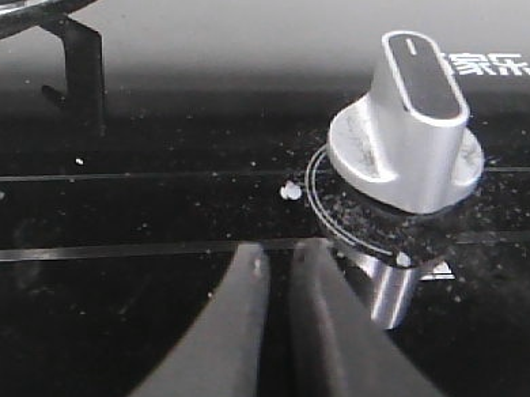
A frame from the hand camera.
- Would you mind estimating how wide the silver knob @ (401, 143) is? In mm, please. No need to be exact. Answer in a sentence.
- My estimate is 36 mm.
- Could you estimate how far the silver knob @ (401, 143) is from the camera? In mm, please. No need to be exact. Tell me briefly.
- 162 mm or so.
